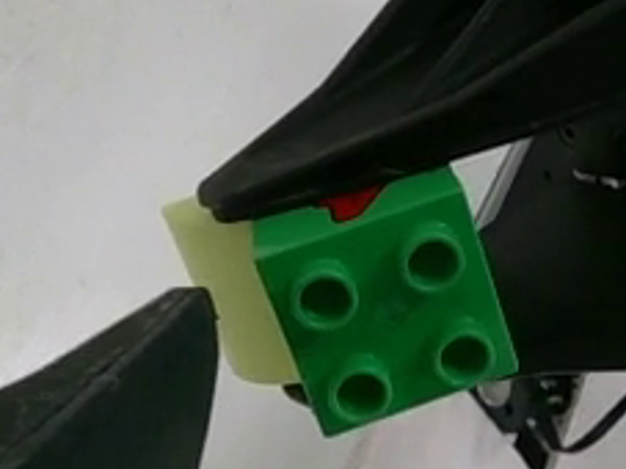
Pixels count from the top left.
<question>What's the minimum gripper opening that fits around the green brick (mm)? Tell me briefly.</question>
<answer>The green brick measures 31 mm across.</answer>
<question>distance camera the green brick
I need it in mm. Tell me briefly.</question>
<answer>Measured from the camera, the green brick is 156 mm away.</answer>
